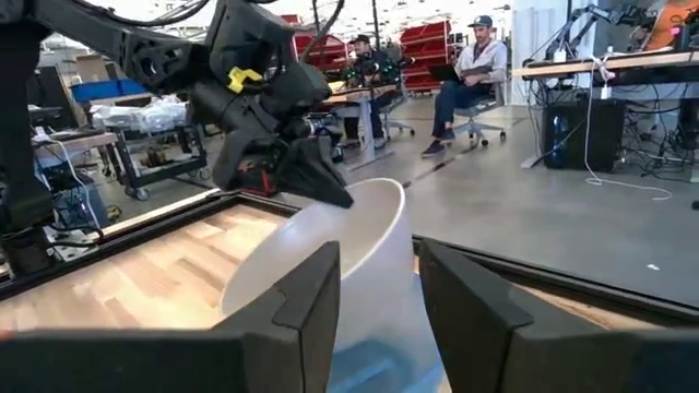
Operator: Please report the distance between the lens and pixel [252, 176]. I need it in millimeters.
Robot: 325
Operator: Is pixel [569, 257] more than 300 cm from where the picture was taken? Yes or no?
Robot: no
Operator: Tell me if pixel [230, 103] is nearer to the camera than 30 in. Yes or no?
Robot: yes
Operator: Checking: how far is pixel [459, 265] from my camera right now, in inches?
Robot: 3.3
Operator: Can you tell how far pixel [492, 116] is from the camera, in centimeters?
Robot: 437.6
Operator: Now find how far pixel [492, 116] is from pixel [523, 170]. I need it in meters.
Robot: 1.767
